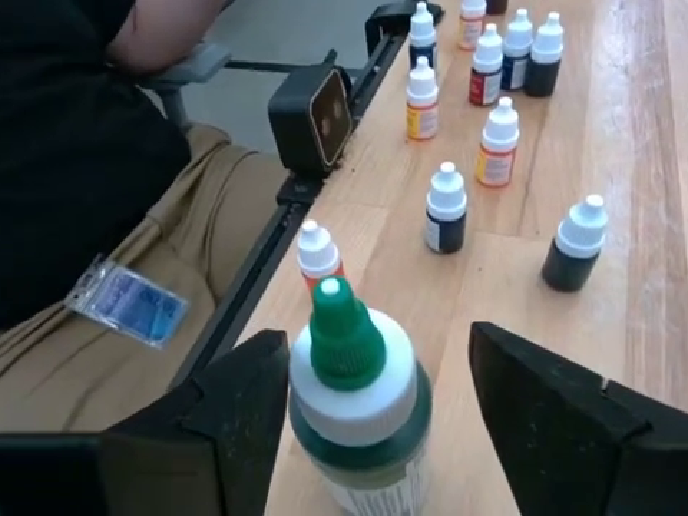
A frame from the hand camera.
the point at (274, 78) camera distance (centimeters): 197.1
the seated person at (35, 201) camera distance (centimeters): 45.7
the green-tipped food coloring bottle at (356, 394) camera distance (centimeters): 9.1
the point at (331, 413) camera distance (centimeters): 9.1
